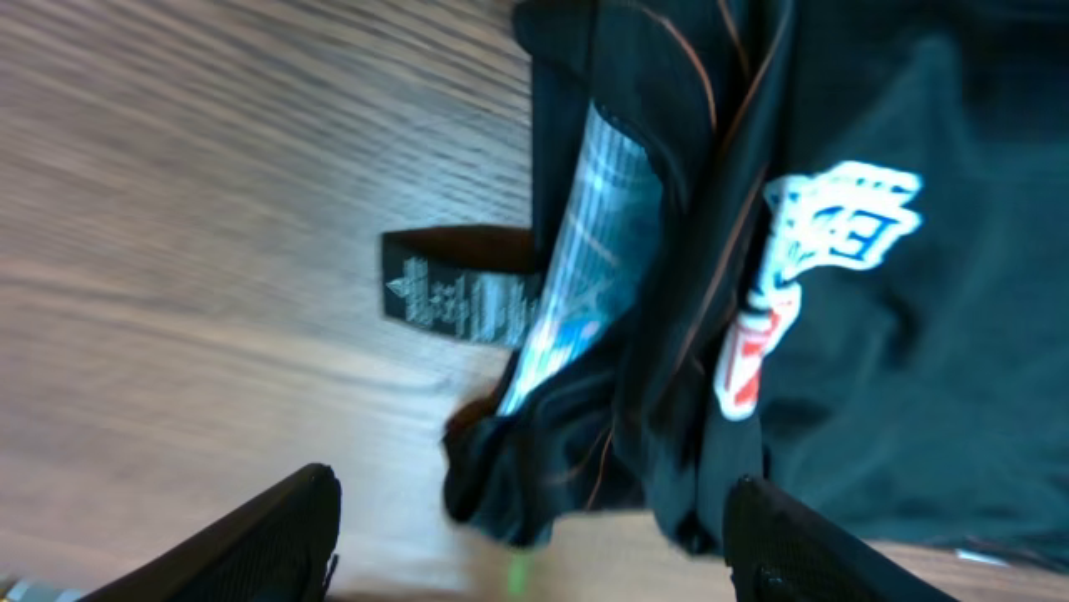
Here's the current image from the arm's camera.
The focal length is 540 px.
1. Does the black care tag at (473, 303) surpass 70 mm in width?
no
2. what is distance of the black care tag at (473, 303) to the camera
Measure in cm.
I'd estimate 14.9 cm.
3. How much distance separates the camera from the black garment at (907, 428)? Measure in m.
0.155 m or so.
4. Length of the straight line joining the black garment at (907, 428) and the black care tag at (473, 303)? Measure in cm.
That's roughly 13.0 cm.
